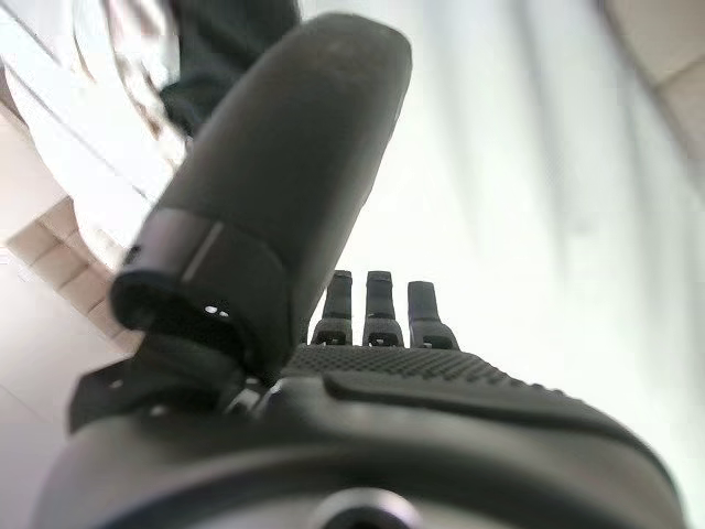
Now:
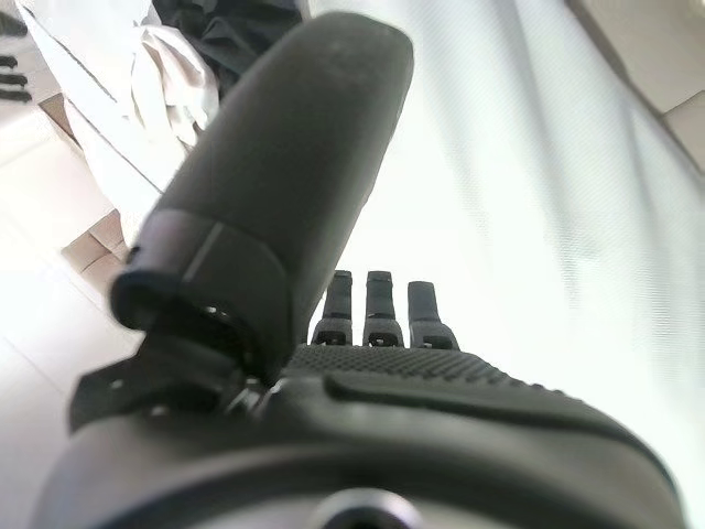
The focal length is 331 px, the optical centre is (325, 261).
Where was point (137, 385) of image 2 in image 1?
on the gripper
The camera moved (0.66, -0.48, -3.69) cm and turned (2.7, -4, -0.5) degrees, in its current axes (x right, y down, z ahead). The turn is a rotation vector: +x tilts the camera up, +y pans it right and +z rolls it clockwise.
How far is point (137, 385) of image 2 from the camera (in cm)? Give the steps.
Match in image 1: it moves with the camera, so can't triangulate
Depth: about 5.1 cm
